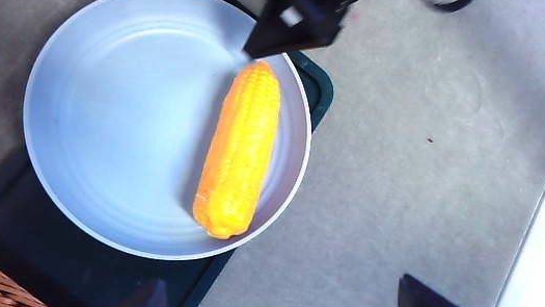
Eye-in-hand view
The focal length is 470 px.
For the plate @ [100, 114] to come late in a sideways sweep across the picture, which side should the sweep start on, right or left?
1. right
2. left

1

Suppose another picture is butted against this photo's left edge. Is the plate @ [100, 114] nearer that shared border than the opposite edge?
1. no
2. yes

2

